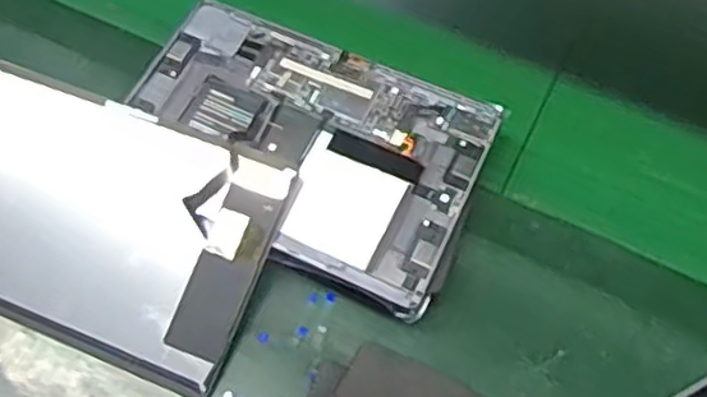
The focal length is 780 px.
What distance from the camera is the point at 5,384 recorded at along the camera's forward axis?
19.64 inches

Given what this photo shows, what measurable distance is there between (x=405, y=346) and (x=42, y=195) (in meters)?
0.27

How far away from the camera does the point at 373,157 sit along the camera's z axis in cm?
55.3

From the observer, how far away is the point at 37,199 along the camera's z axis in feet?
1.76

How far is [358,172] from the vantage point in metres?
0.55

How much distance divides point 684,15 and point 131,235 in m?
0.59

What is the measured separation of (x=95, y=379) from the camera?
0.50 metres

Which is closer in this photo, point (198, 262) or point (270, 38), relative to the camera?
point (198, 262)

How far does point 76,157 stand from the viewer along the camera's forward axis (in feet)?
1.77

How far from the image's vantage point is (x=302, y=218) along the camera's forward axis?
0.53 meters

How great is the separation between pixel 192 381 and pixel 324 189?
0.501ft

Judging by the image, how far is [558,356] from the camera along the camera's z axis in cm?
51.7

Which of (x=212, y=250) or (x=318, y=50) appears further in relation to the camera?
(x=318, y=50)

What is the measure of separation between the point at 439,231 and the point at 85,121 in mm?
260

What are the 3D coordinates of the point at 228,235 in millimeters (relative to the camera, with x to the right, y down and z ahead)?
(-83, 24, 519)

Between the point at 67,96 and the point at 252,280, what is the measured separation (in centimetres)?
19.3

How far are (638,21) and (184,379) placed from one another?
22.34 inches

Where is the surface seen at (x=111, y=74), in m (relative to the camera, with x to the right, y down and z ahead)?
(-0.191, -0.098, 0.606)

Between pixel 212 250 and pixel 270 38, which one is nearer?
pixel 212 250

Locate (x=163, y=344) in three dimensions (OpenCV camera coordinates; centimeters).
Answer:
(-12.2, 9.3, 50.3)

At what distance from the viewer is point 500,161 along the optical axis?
1.948 ft
